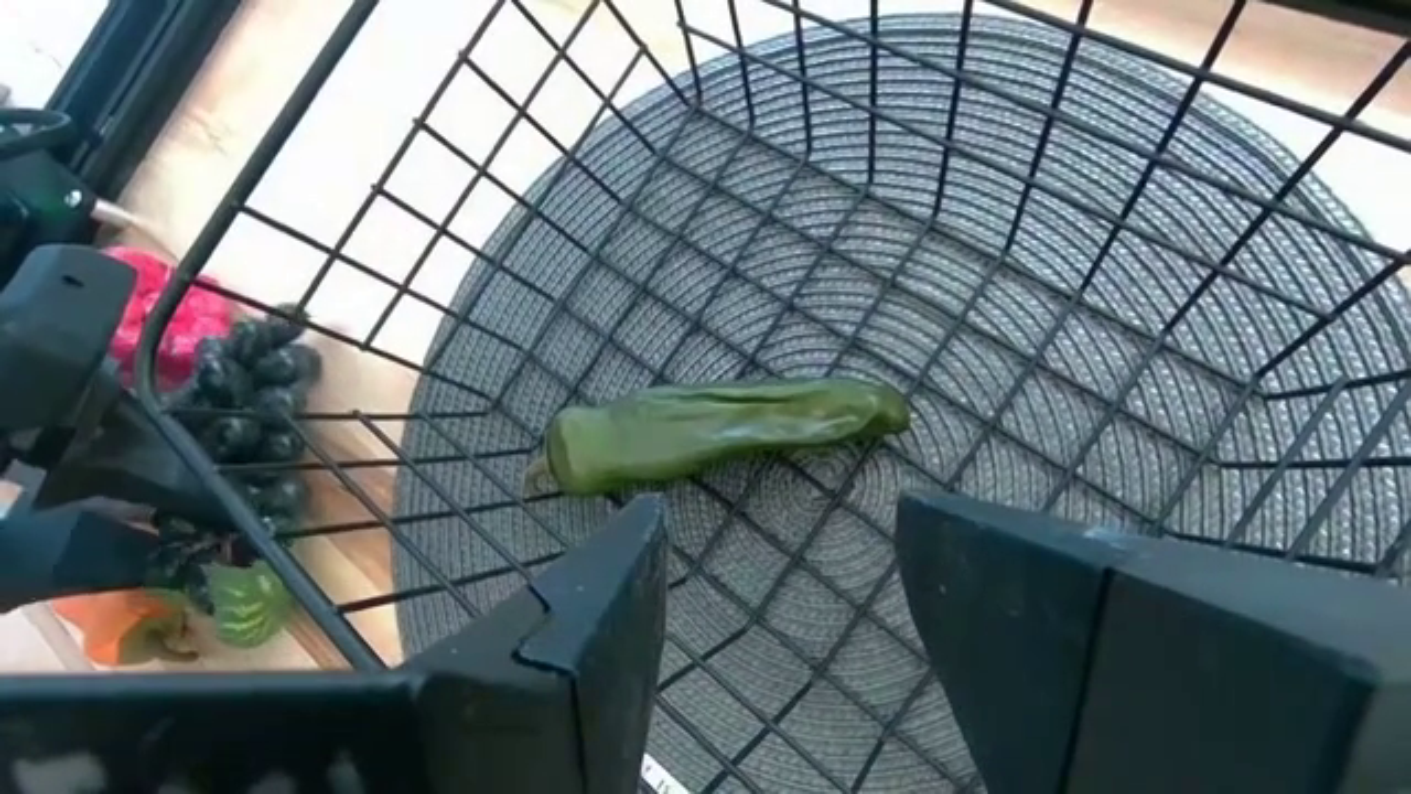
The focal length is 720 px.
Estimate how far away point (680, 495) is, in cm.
27.6
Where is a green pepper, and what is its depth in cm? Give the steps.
Position in the image: (669, 431)
Edges: (704, 386), (719, 462)
Span in the image = sqrt((719 - 704)**2 + (462 - 386)**2) = 77 px
Real span ~ 2.7 cm
Depth = focal length * real span / span in the image = 720 * 2.7 / 77 = 25.2 cm
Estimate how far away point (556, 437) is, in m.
0.255
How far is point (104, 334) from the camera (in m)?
0.231
